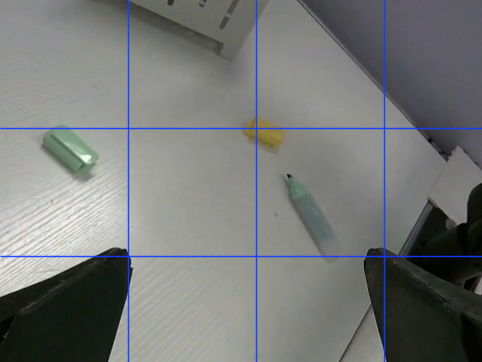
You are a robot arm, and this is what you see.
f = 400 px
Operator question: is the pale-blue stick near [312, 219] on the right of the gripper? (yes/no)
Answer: yes
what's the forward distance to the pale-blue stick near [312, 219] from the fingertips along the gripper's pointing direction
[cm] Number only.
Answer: 18
